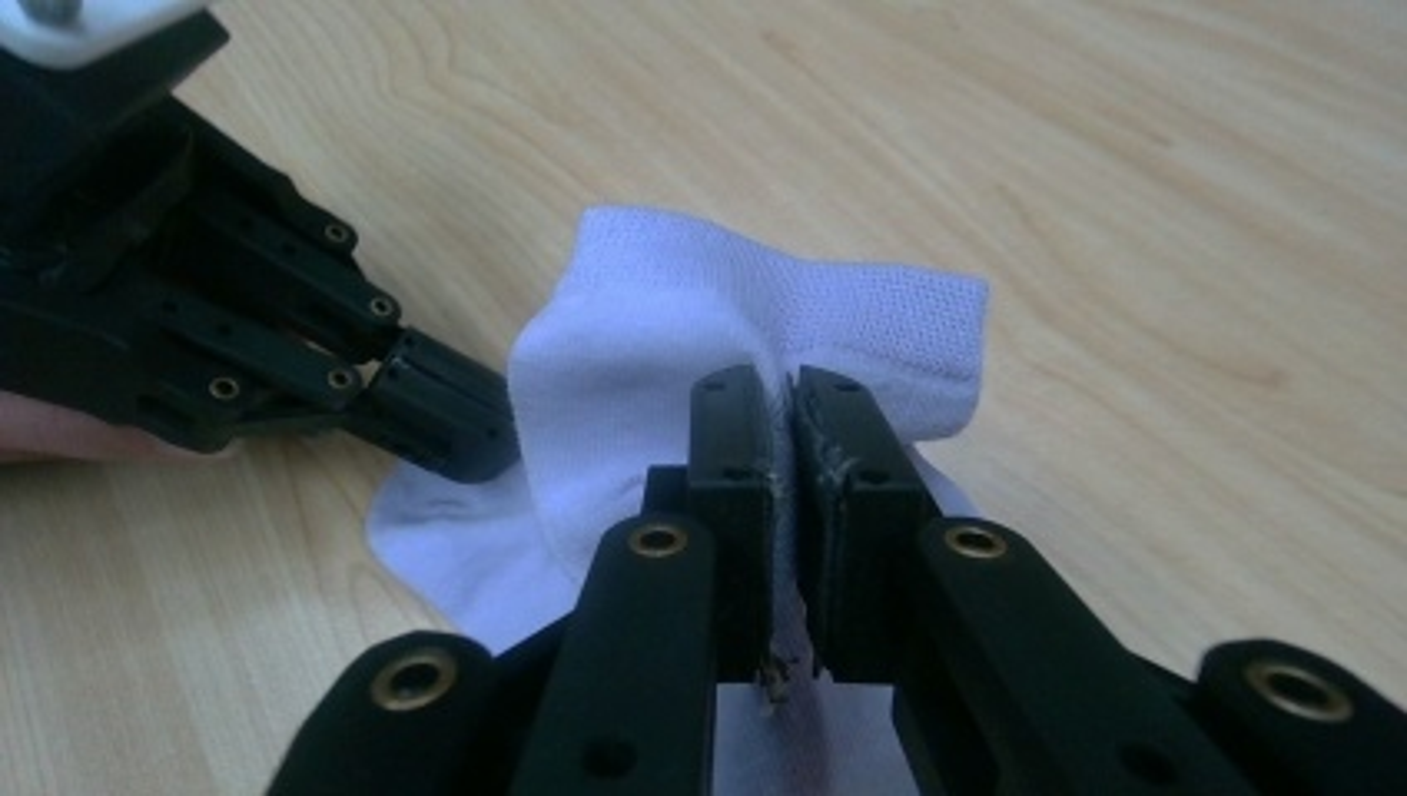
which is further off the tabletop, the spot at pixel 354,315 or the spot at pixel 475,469 The spot at pixel 354,315 is higher.
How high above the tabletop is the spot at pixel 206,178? It's 7.0 cm up.
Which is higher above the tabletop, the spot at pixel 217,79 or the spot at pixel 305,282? It's the spot at pixel 305,282.
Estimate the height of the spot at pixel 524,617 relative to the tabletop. It's 0.0 cm up.
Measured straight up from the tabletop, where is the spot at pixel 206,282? It's 5.6 cm up.
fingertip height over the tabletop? I'd estimate 7.6 cm.
